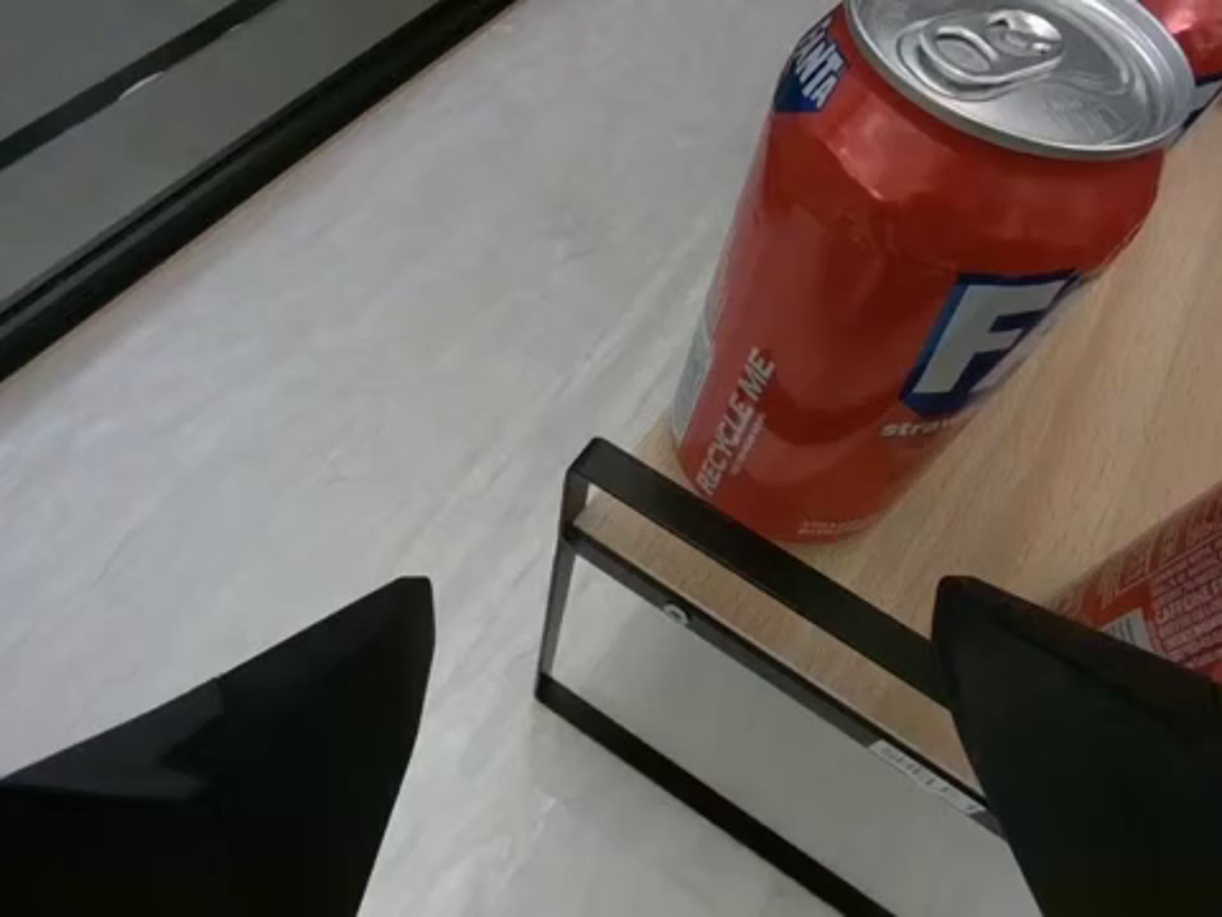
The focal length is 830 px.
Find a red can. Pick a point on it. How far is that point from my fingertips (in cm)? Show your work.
Where the fingertips would meet: at (677, 610), depth ≈ 11.0 cm
Red can: at (915, 255), depth ≈ 12.5 cm
Forward = object depth - fingertip depth = 12.5 - 11.0 = 1.5 cm
Right of the fingertips ≈ 3.8 cm
Down from the fingertips ≈ -5.1 cm
Distance = √(forward² + right² + down²) = √(1.5² + 3.8² + (-5.1)²) = 6.5 cm
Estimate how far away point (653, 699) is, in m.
0.334
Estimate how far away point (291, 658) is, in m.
0.080
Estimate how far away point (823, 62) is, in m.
0.129
